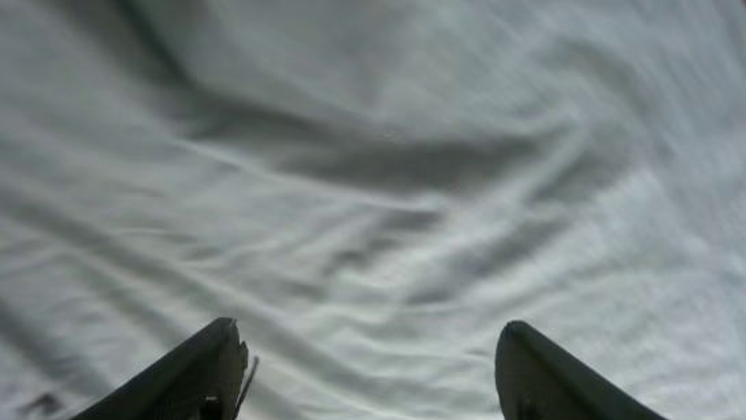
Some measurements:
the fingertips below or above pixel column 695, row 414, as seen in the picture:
above
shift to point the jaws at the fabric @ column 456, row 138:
right by 1.1 inches and up by 0.8 inches
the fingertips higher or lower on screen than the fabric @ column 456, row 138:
lower
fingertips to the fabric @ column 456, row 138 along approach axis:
2.7 inches
